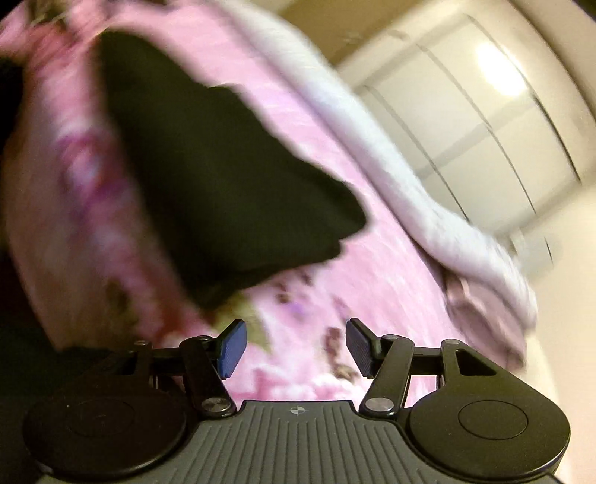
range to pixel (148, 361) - 2.9 inches.
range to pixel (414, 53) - 59.9 inches.
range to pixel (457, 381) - 2.5 inches.
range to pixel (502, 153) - 61.8 inches.
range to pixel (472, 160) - 67.0 inches.
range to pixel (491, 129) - 60.4 inches.
